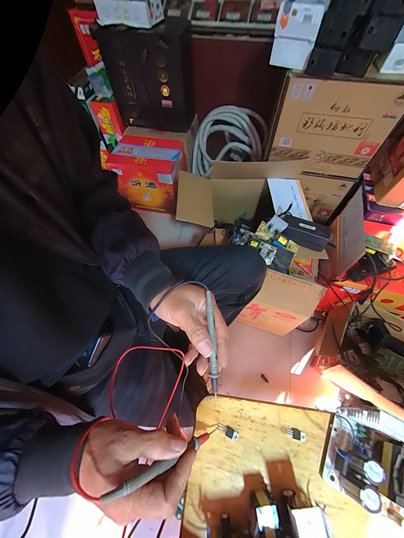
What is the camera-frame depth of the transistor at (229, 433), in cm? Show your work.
Edge pixels: (218, 423), (237, 439)
True span across the view: about 3.4 cm
Span in pixels = sqrt((237 - 218)^2 + (439 - 423)^2) = 25 px
Focal length: about 210 px
Depth = focal length * true span / span in pixels = 210 * 3.4 / 25 = 28.6 cm
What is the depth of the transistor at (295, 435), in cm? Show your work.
Edge pixels: (281, 427), (306, 439)
True span across the view: about 3.6 cm
Span in pixels = sqrt((306 - 281)^2 + (439 - 427)^2) = 28 px
Depth = focal length * true span / span in pixels = 210 * 3.6 / 28 = 27.0 cm
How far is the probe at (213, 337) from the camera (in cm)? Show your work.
Edge pixels: (210, 291), (215, 405)
True span across the view: about 14.7 cm
Span in pixels = sqrt((215 - 210)^2 + (405 - 291)^2) = 114 px
Depth = focal length * true span / span in pixels = 210 * 14.7 / 114 = 27.1 cm
